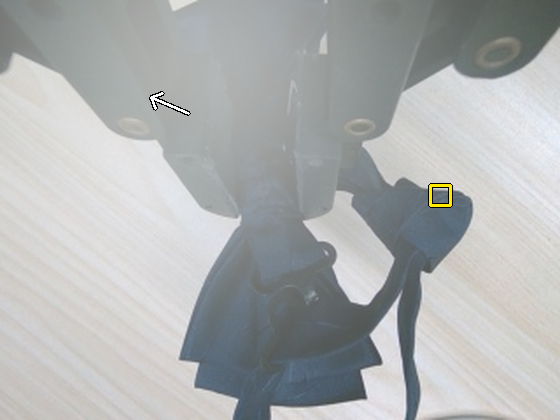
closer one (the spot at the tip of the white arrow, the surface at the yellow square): the spot at the tip of the white arrow
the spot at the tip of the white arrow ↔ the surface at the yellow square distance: 2.7 inches
